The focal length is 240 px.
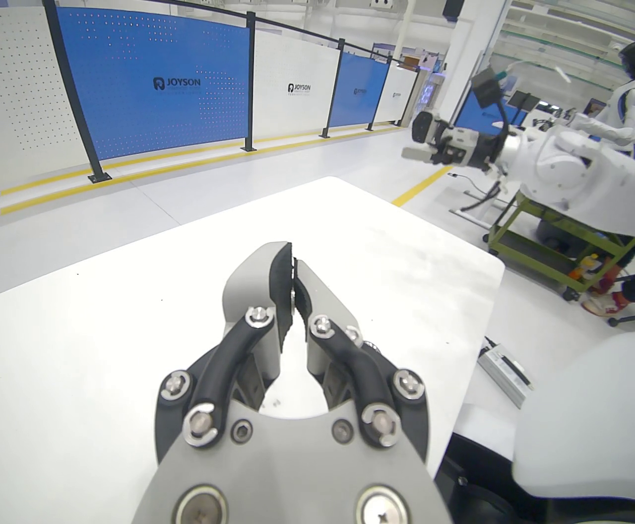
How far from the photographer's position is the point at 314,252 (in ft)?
1.703

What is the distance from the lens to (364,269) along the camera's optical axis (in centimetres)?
50.6

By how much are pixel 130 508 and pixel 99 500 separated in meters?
0.032

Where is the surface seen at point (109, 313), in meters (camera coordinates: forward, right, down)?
(0.340, -0.283, 0.072)

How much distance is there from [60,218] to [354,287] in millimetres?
1792

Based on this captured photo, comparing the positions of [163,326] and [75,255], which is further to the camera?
[75,255]

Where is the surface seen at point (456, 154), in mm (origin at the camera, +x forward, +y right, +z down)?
(388, 263, -188)

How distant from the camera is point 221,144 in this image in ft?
7.768

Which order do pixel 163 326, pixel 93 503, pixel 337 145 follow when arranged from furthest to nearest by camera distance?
pixel 337 145, pixel 163 326, pixel 93 503

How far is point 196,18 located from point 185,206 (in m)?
1.391

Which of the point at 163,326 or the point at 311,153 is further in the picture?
the point at 311,153

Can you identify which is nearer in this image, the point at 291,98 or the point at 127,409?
the point at 127,409

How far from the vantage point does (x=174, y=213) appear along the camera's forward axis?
154.3 centimetres

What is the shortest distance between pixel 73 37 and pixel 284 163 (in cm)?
171.2

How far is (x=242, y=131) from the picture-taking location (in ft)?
7.960

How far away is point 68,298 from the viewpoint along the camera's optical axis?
34.2 cm

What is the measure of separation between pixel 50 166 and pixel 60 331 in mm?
1907

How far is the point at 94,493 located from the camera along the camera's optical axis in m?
0.199

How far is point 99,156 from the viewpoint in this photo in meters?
1.634

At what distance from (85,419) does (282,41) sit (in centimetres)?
302.5

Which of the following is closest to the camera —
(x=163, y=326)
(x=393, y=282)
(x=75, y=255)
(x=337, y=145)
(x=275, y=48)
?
(x=163, y=326)

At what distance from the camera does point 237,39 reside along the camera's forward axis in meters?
1.877

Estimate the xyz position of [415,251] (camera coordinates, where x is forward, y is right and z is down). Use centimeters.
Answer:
(58.5, 28.7, -3.3)
